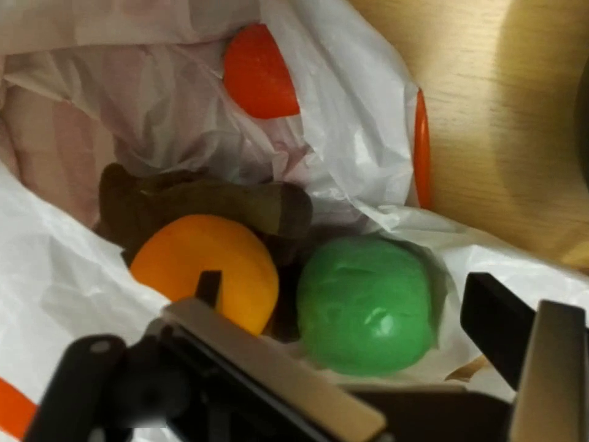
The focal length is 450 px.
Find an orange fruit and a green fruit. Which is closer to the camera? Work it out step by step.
Orange fruit: at (184, 252), depth ≈ 20.6 cm
Green fruit: at (365, 312), depth ≈ 22.7 cm
Comparison: 20.6 < 22.7
Answer: orange fruit
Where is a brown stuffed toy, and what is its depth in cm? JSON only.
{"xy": [210, 196], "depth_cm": 24.1}
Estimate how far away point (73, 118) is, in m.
0.270
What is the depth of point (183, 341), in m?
0.108
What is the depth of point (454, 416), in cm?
8.7
